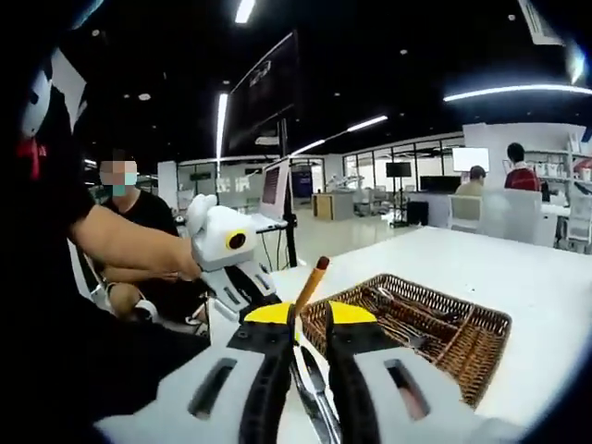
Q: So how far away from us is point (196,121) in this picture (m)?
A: 3.277
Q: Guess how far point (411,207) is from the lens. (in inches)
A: 162.2
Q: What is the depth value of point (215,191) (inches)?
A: 203.7
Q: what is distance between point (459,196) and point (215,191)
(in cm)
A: 555.8
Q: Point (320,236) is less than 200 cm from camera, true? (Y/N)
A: N
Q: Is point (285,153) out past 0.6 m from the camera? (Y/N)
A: Y
